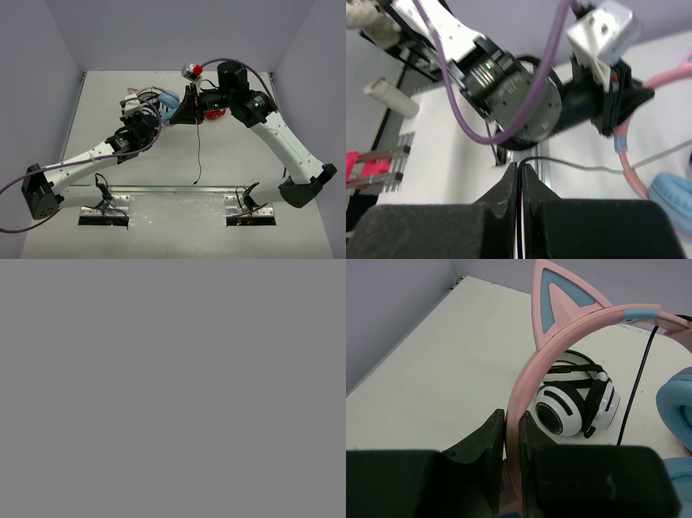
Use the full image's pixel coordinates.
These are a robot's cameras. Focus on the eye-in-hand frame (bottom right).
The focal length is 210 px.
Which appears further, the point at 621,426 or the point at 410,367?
the point at 410,367

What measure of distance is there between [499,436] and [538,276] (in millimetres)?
96

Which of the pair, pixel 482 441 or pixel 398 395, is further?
pixel 398 395

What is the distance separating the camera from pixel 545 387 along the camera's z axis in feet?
1.22

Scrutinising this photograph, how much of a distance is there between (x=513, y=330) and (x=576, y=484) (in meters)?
0.54

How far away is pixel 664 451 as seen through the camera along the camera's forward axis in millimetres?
398

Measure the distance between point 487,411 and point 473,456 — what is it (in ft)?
1.18

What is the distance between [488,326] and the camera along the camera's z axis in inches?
21.35

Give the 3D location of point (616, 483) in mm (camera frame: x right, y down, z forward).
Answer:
(14, 14, 31)

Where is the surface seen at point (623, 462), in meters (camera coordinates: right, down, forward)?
(0.016, 0.011, 0.033)

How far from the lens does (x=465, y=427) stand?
15.92 inches

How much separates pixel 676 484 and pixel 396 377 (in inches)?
19.57

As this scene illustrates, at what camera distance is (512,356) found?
1.629 feet

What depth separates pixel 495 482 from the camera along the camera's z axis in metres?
0.09

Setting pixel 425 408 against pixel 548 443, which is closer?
pixel 548 443

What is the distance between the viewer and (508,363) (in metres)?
0.49

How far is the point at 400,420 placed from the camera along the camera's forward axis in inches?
15.95
